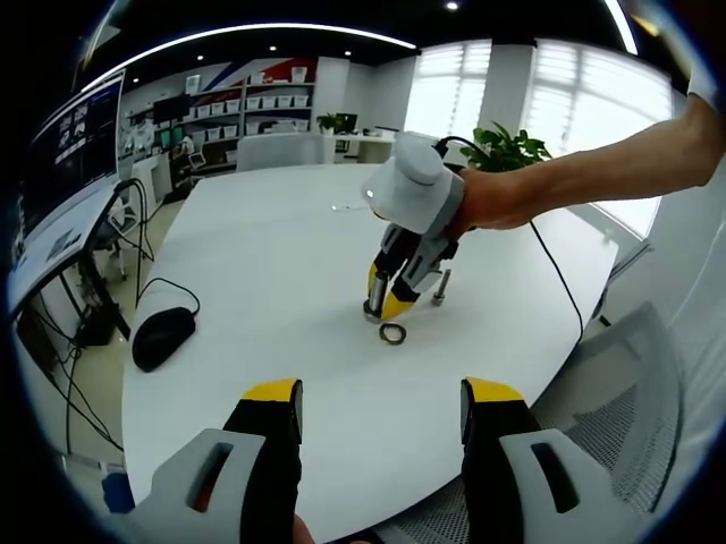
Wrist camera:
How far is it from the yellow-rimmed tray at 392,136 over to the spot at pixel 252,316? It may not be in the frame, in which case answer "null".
null
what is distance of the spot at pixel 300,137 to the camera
0.953 m.
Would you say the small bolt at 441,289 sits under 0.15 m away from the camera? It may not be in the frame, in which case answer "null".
No.
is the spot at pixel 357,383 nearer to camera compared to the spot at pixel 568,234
Yes.
